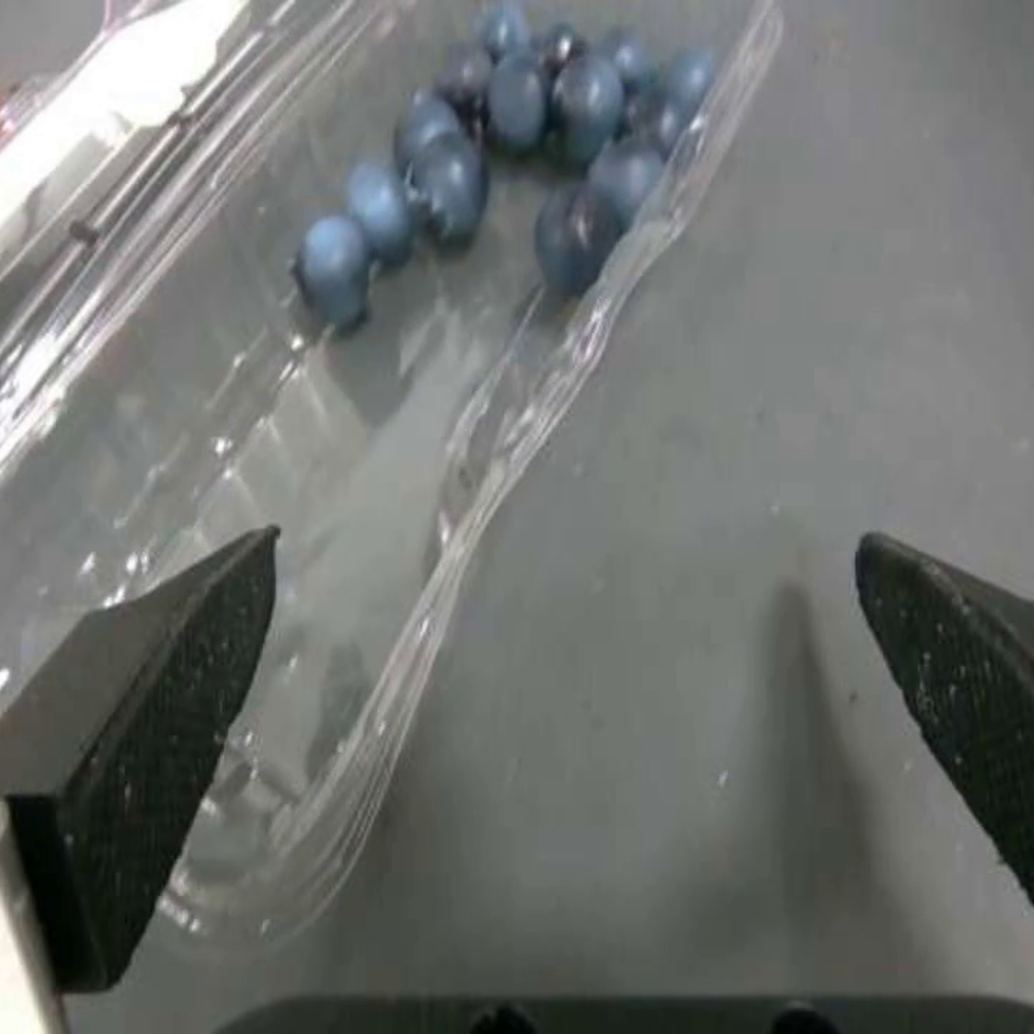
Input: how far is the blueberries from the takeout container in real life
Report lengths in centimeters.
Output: 8.6
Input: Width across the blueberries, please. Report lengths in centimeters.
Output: 1.6
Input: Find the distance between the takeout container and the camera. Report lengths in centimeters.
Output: 16.8
